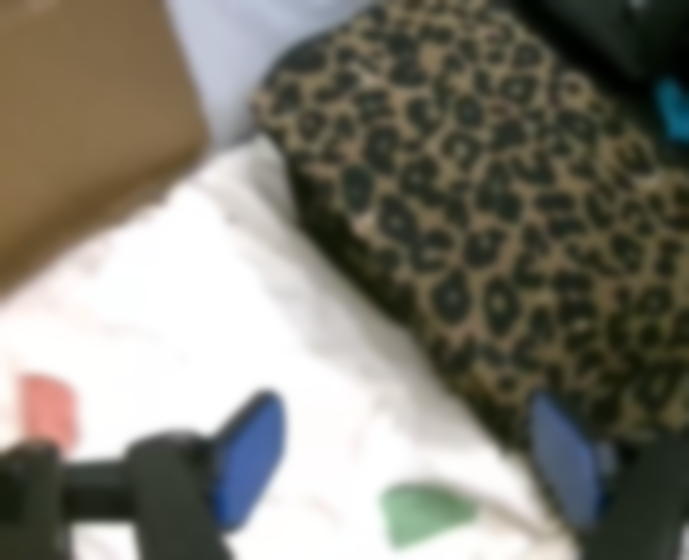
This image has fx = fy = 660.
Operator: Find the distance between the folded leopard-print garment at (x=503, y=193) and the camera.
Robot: The camera is 34.5 cm from the folded leopard-print garment at (x=503, y=193).
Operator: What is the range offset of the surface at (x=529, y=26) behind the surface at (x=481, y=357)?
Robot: Looks like 10.1 cm.
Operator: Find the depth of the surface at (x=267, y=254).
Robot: 42.0 cm, roughly.
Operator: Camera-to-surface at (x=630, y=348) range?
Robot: Close to 32.8 cm.
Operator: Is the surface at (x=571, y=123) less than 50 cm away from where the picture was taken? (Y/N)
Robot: Y
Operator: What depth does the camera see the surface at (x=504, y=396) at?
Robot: I'd say 32.7 cm.
